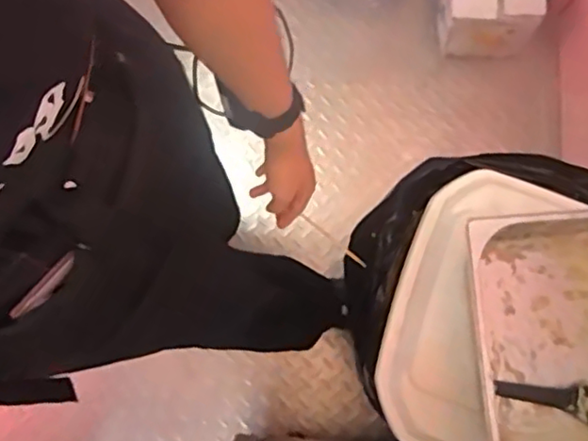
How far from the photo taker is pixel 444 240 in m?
0.810

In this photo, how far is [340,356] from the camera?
135.2 cm

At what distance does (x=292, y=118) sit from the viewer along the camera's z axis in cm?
58.7

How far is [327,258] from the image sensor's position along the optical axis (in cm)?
139.8

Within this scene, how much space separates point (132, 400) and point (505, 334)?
2.747 ft

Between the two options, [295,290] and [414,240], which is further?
[295,290]

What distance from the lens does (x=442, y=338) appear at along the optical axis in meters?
0.784

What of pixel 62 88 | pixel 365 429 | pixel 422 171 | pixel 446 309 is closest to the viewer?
pixel 62 88

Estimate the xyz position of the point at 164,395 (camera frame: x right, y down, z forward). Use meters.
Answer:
(-0.271, 0.365, 1.334)

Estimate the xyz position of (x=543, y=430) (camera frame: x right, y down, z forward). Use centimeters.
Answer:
(32.2, 26.8, 79.2)

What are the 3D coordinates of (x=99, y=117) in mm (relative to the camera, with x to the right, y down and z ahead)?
(-150, -81, 470)

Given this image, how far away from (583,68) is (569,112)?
4.95 inches

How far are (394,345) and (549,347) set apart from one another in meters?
0.206

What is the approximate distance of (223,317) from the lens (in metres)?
1.021

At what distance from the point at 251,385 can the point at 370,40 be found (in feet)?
2.892

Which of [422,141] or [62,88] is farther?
[422,141]

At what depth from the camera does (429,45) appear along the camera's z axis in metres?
1.488

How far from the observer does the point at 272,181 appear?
25.70 inches

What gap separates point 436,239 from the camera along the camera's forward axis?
818mm

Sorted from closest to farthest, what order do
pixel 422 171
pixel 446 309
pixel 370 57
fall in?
pixel 446 309 → pixel 422 171 → pixel 370 57

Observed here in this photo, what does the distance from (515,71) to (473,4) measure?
230mm

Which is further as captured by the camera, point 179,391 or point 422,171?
point 179,391

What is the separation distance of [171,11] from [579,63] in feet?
4.663
